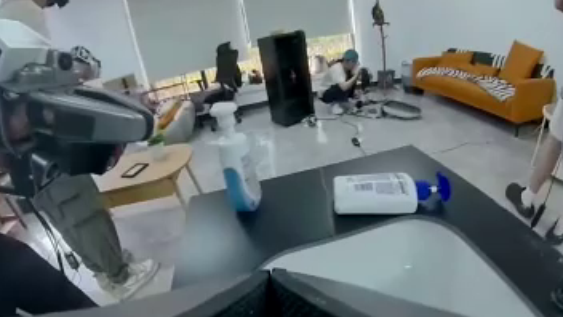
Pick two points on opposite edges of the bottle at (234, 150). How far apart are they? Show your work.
Physical size ~ 16.4 cm
Edges: (223, 103), (248, 210)
Size in pixels = sqrt((248 - 223)**2 + (210 - 103)**2) = 110 px
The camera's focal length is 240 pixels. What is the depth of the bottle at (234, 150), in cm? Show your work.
Depth = focal length * physical size / size in pixels = 240 * 16.4 / 110 = 35.8 cm
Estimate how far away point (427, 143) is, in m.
1.965
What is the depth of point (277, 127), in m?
2.921
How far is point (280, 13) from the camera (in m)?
3.394
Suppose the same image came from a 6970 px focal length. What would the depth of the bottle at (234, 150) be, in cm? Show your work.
Depth = focal length * physical size / size in pixels = 6970 * 16.4 / 110 = 1039.2 cm
